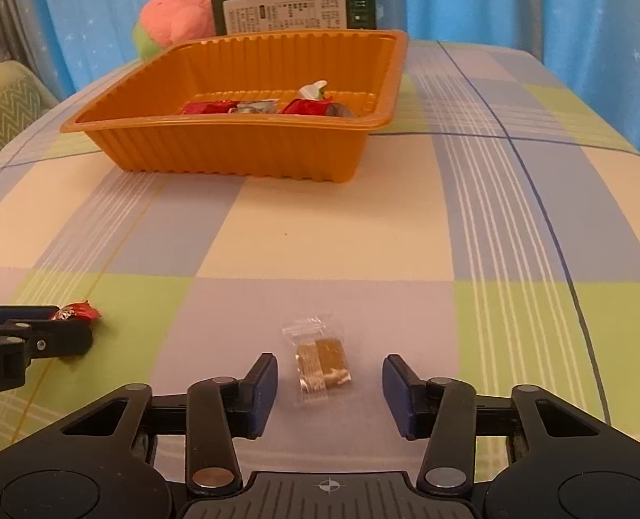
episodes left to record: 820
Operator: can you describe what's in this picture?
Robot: A black gripper is open around a small brown snack in a clear wrapper on a checked tablecloth, with an orange basket of wrapped items behind it and another gripper holding something red at the left.
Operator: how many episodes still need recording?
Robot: 820 episodes
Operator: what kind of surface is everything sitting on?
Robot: It's a table covered with a pastel checked cloth.
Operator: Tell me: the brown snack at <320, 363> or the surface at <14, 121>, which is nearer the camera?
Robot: brown snack at <320, 363>
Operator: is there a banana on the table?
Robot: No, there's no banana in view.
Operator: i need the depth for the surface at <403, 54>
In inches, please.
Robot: 11.6
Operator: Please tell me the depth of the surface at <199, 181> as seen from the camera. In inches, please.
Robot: 11.7
